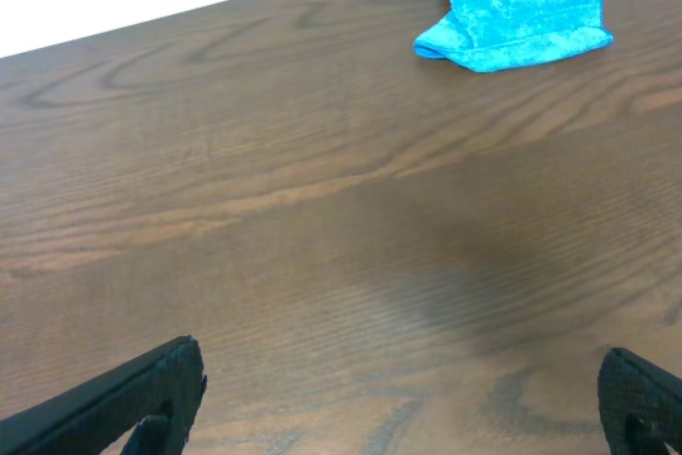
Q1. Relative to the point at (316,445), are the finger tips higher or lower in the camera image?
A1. higher

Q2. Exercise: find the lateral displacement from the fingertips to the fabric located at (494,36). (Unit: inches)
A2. 3.7 inches to the right

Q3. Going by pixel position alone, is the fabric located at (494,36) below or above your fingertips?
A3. above

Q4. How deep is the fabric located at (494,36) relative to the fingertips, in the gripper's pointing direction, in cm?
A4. 38.4 centimetres

